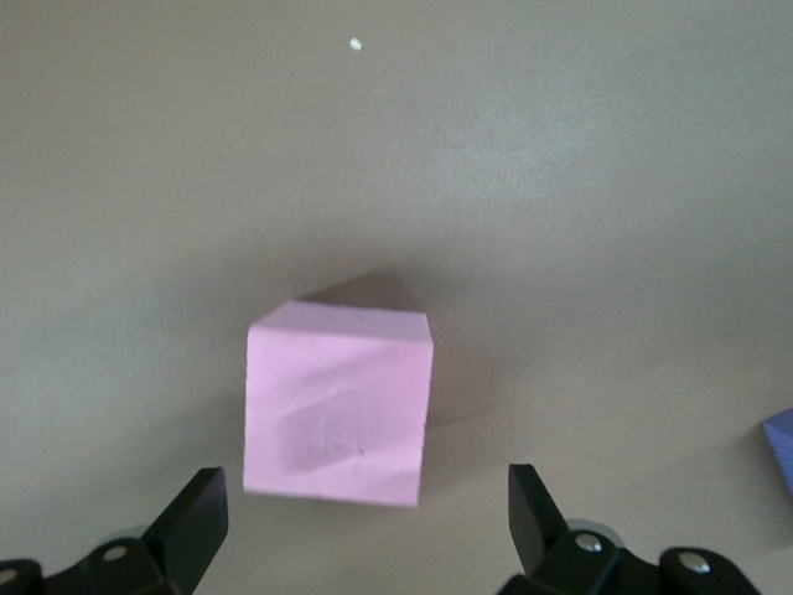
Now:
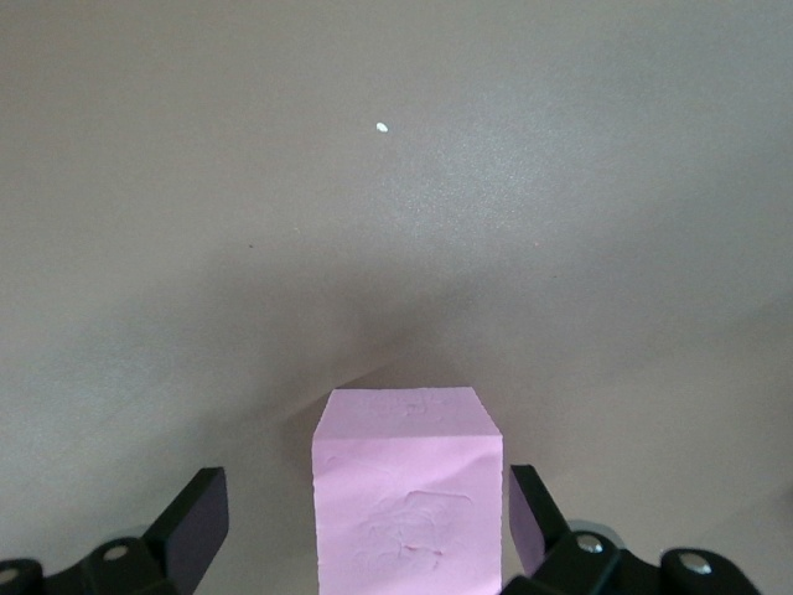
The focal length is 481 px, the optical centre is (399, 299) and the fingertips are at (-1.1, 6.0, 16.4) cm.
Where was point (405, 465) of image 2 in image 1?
[337, 362]
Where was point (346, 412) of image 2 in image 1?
[293, 315]
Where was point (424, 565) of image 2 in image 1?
[346, 462]
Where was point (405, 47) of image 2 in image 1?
out of view
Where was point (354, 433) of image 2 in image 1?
[292, 326]
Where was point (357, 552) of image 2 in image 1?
[284, 442]
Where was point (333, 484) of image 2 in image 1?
[266, 373]
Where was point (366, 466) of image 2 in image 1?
[298, 359]
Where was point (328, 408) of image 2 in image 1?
[279, 312]
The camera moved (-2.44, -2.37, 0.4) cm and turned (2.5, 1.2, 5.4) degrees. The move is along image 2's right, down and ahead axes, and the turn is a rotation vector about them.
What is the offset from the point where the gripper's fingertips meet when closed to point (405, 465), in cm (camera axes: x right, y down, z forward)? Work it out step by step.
In image 1: (337, 362)
Lens distortion: small
Corrected for the turn = (337, 362) rotated by (-2.5, -1.2, -5.4) degrees = (334, 390)
Disparity in y = 390 - 465 = -75 px
Pixels from centre = 390 - 299 = 91 px
Depth = (focal length * move down - pixels from centre * move ahead) / disparity = (481 * (-2.37) - 91 * 0.4) / (-75) = (-1139.97 - 36.4) / (-75) = -1176.37 / (-75) = 15.7 cm
Right of the camera = (x - centre x) * depth / focal length = (405 - 399) * 15.7 / 481 = 0.2 cm
Down from the camera = (y - centre y) * depth / focal length = (465 - 299) * 15.7 / 481 = 5.4 cm
From the fingertips = (right, down, depth) - fingertips = (0.2, 5.4, 15.7) - (-1.1, 6.0, 16.4) = (1.3, -0.6, -0.7) cm
Is that point where the fingertips would close? yes
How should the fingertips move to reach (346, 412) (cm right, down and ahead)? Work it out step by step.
In image 1: (293, 315)
Lens distortion: small
Corrected for the turn = (293, 315) rotated by (-2.5, -1.2, -5.4) degrees = (285, 347)
Disparity in y = 347 - 412 = -65 px
Pixels from centre = 347 - 299 = 48 px
Depth = (focal length * move down - pixels from centre * move ahead) / disparity = (481 * (-2.37) - 48 * 0.4) / (-65) = (-1139.97 - 19.2) / (-65) = -1159.17 / (-65) = 17.8 cm
Right of the camera = (x - centre x) * depth / focal length = (346 - 399) * 17.8 / 481 = -2.0 cm
Down from the camera = (y - centre y) * depth / focal length = (412 - 299) * 17.8 / 481 = 4.2 cm
From the fingertips = (right, down, depth) - fingertips = (-2.0, 4.2, 17.8) - (-1.1, 6.0, 16.4) = (-0.9, -1.8, 1.4) cm
Is that point where the fingertips would close? no
